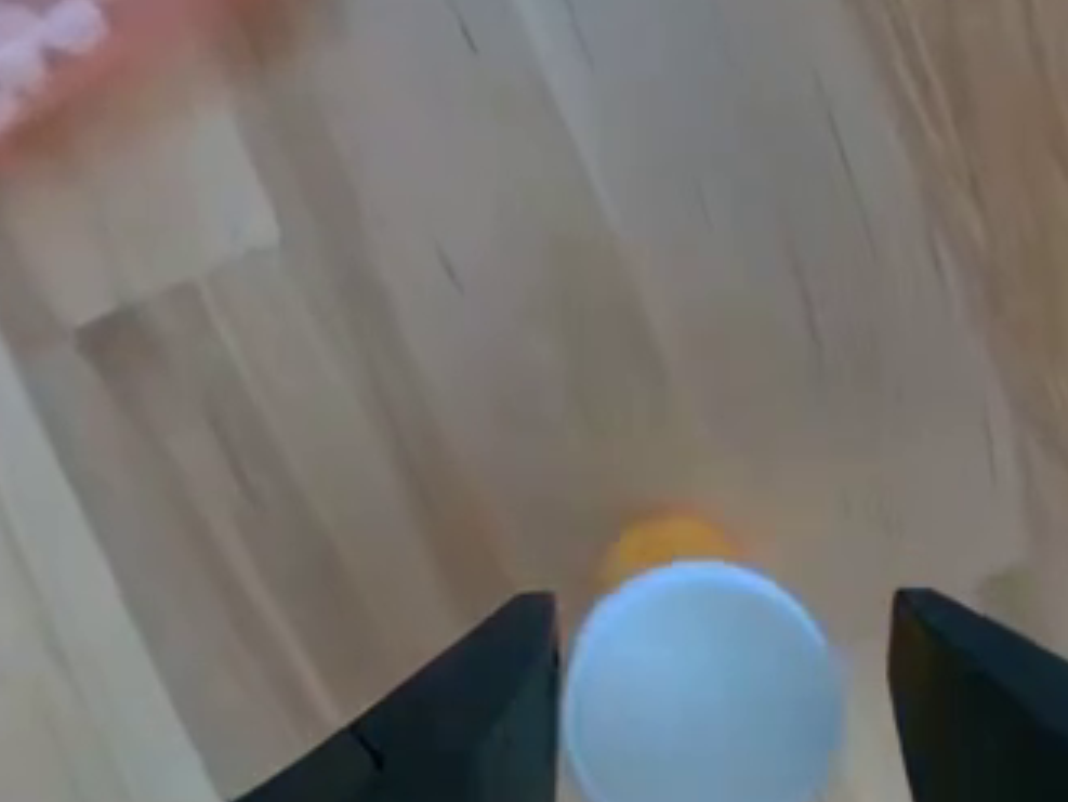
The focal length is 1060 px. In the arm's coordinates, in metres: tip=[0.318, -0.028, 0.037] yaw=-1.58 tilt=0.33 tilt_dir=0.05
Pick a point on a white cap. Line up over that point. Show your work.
White cap: at (699, 702)
Spot straight below the gripper: (745, 634)
Gap right in the picture: about -0.005 m
Gap up in the picture: about -0.003 m
Picture right, in the arm's axes = (cos(yaw), sin(yaw)) = (cos(-1.58), sin(-1.58)) = (-0.009, -1.000)
Picture up, in the arm's axes = (-sin(yaw), cos(yaw)) = (1.000, -0.009)
Move = gap right * picture right + gap up * picture up = -0.005 * (-0.009, -1.000) + (-0.003) * (1.000, -0.009) = (-0.003, 0.005) m
Goal = tip + move = (0.318, -0.028) + (-0.003, 0.005) = (0.315, -0.023) m
Distance to move = sqrt((-0.003)^2 + 0.005^2) = 0.006 m
Lined up before the move (within 0.02 m)? 0.006 < 0.02, so yes
